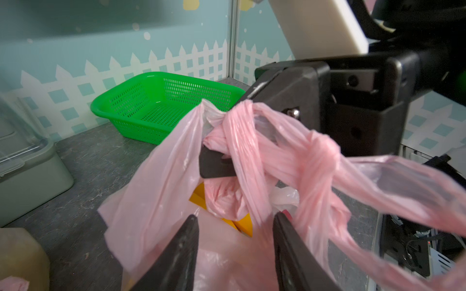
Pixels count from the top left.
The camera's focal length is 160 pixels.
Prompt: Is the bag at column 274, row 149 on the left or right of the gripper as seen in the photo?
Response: right

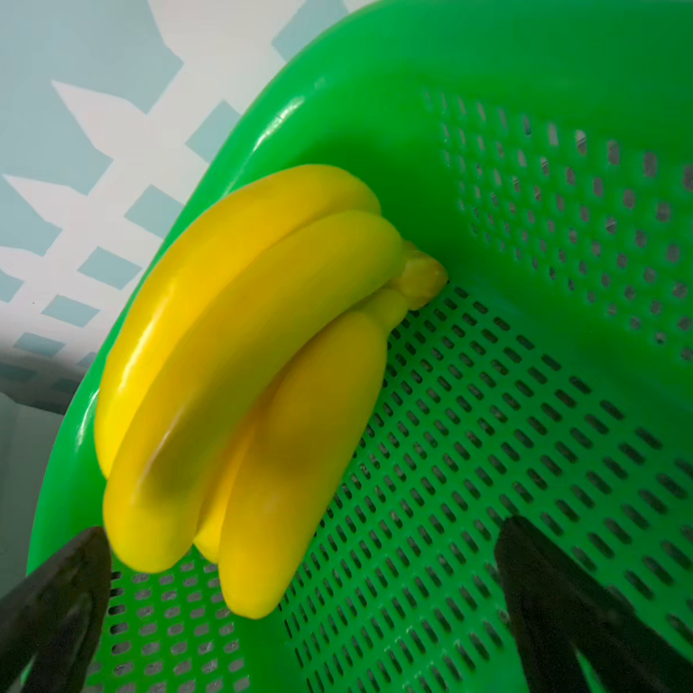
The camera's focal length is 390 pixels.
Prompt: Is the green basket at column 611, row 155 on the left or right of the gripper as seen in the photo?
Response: right

